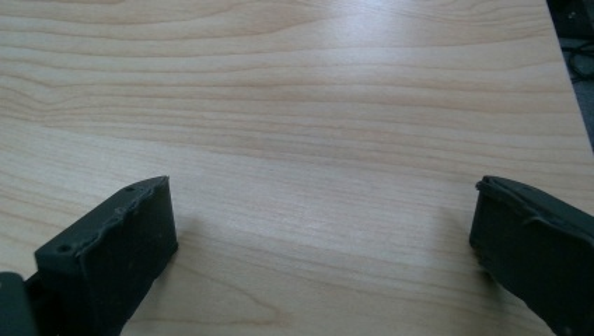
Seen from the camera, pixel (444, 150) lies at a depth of 122 millimetres.
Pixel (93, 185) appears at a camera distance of 119 millimetres.
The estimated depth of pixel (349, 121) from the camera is 129 millimetres.
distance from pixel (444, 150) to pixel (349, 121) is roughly 40 millimetres
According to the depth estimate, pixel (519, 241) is 71 millimetres from the camera.
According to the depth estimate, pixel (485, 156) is 120 millimetres from the camera.
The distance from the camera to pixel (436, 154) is 121 millimetres.
